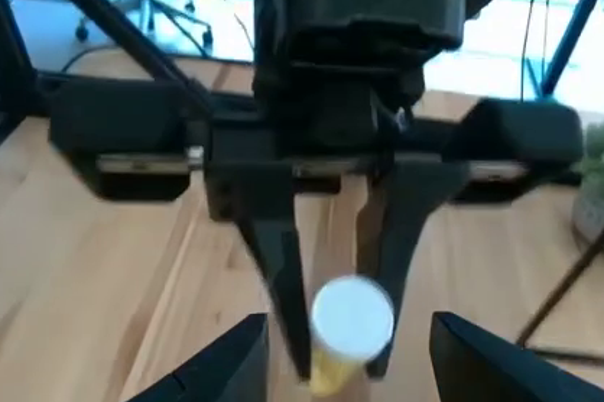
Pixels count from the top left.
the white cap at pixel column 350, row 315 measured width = 2.6 centimetres
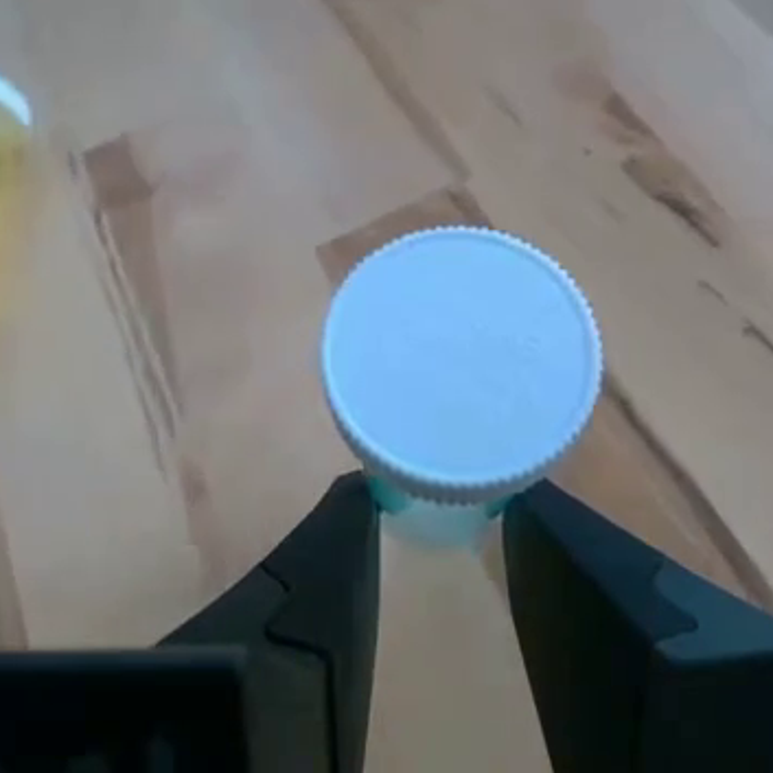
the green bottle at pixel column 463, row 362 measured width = 2.7 centimetres
